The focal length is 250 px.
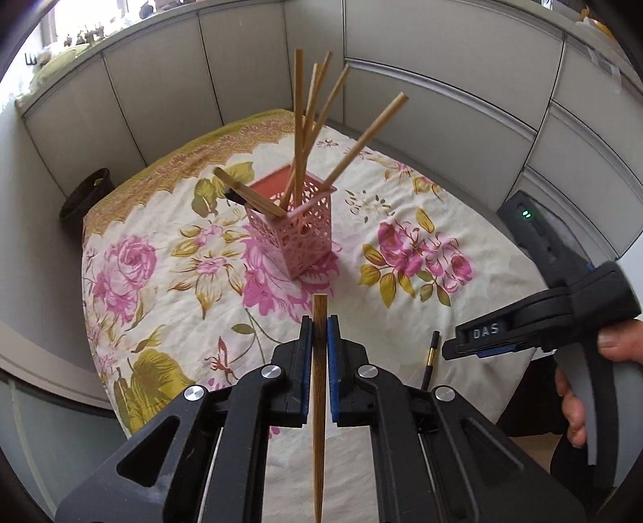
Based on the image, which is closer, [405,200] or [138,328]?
[138,328]

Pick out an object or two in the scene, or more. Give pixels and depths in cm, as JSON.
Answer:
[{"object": "pink perforated square holder", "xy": [299, 235], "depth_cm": 25.0}, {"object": "slim tan bamboo chopstick", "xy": [318, 386], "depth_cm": 12.2}, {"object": "floral-clothed worktop", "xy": [462, 225], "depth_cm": 32.9}]

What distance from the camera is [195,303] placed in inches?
11.03

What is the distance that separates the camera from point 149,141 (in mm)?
759

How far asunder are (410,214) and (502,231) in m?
0.615

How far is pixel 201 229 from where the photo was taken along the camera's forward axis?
13.69 inches

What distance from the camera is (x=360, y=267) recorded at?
0.985ft

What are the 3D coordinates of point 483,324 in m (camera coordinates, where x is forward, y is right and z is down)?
(0.126, 0.100, 0.038)

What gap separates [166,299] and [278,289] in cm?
15.8

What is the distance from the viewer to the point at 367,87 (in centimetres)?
74.5

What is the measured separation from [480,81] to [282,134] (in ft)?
1.848

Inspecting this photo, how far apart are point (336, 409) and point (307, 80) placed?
1265 millimetres

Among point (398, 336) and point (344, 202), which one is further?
point (344, 202)

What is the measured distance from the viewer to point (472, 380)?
20.9cm

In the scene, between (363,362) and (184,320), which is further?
(184,320)

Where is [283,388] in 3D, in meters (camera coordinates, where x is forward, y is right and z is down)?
(0.077, -0.013, 0.043)

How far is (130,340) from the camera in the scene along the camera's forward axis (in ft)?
0.806

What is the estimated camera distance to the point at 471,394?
200 mm
